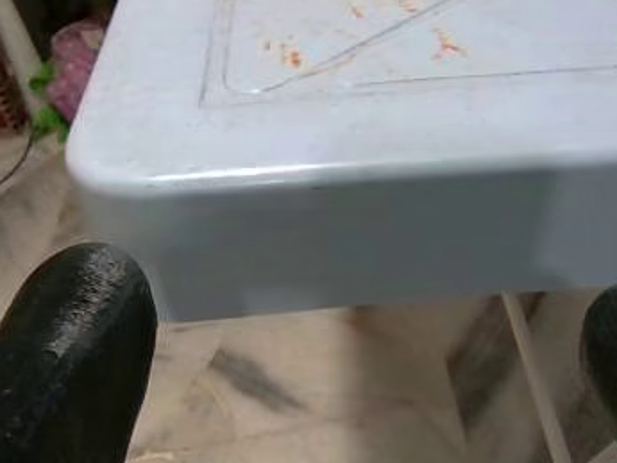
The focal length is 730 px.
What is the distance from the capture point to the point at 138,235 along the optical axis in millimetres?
168

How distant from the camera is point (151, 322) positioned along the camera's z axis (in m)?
0.097

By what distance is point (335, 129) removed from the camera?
0.168m

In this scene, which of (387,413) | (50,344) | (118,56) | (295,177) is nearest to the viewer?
(50,344)

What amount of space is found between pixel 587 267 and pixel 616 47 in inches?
2.30

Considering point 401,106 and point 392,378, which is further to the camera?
point 392,378

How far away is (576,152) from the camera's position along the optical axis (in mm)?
157

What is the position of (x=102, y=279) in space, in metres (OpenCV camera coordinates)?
(-0.025, 0.006, 0.089)

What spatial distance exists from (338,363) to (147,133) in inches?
34.85

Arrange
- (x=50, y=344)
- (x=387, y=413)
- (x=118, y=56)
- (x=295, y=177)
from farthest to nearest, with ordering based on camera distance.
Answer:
(x=387, y=413), (x=118, y=56), (x=295, y=177), (x=50, y=344)

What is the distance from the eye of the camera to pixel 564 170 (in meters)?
0.157

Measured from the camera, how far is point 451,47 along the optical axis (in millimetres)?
191

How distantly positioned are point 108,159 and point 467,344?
93.0 cm

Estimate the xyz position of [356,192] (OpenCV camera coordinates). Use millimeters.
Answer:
(11, -8, 160)

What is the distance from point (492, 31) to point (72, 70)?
1384 mm

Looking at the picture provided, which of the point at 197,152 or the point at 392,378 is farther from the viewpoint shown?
the point at 392,378

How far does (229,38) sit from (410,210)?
0.250 ft

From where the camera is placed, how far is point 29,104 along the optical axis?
1527 millimetres

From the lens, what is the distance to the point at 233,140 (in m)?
0.167

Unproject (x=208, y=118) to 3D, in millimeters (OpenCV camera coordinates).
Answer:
(-24, -27, 175)

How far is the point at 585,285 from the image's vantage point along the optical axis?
17.8cm

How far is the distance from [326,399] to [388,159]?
0.864 m

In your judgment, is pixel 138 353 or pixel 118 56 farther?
pixel 118 56
